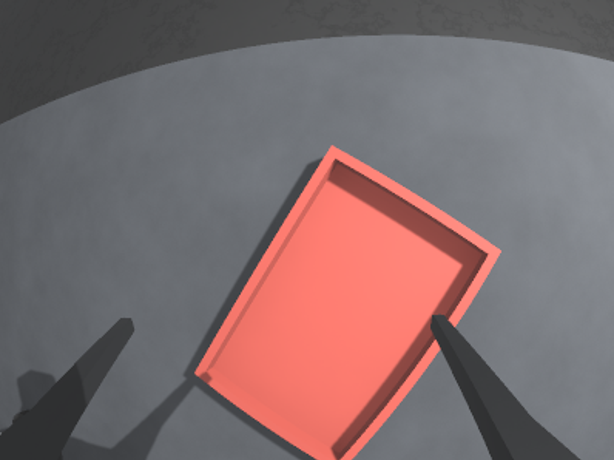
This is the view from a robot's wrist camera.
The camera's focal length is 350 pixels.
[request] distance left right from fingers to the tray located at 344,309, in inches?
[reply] 1.4 in to the right.
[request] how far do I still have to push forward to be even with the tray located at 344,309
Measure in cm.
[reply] 11.1 cm.
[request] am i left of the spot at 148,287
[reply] No.
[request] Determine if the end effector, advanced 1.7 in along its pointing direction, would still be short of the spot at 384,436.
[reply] Yes.
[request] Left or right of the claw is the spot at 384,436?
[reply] Right.
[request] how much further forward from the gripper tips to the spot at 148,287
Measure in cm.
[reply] 14.8 cm.
